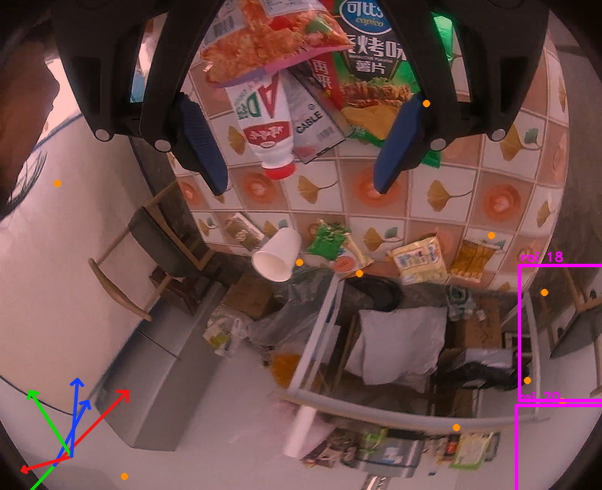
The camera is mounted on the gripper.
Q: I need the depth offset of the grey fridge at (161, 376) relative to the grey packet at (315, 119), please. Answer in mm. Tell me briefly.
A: by 1033 mm
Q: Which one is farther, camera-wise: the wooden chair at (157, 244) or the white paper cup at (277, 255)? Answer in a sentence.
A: The wooden chair is farther.
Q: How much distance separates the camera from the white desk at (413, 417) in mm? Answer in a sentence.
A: That's 534 mm.
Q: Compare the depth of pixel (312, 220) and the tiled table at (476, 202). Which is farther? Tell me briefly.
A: Pixel (312, 220), by depth.
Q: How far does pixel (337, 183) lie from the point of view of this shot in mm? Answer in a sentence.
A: It's about 330 mm away.
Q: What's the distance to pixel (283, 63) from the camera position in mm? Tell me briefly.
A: Roughly 156 mm from the viewpoint.
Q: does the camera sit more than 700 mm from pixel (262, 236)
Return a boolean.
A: False
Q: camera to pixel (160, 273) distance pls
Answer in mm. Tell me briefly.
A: About 1266 mm from the camera.
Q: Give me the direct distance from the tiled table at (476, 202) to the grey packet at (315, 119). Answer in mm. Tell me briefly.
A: 249 mm
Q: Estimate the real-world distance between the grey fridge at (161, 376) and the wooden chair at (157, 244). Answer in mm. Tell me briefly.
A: Looks like 1059 mm.
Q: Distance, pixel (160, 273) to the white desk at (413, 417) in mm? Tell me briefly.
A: Looks like 1498 mm.
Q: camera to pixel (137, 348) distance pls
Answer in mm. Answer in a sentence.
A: It's roughly 1414 mm from the lens.
